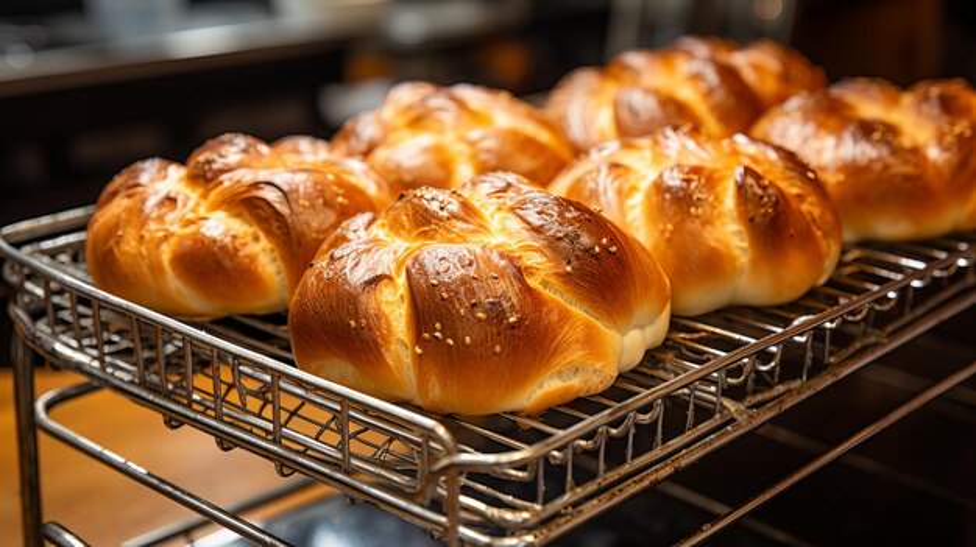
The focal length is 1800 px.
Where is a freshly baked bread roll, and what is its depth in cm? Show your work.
Pixel: (479, 301)
Edge pixels: (292, 307), (666, 292)
Span in the image = √((666 − 292)² + (307 − 292)²) = 374 px
Physical span ≈ 12.0 cm
Distance = focal length × physical span ÷ span in the image = 1800 × 12.0 ÷ 374 = 57.8 cm
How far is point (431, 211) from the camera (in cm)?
59.6
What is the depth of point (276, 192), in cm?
64.4
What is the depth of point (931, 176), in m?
0.730
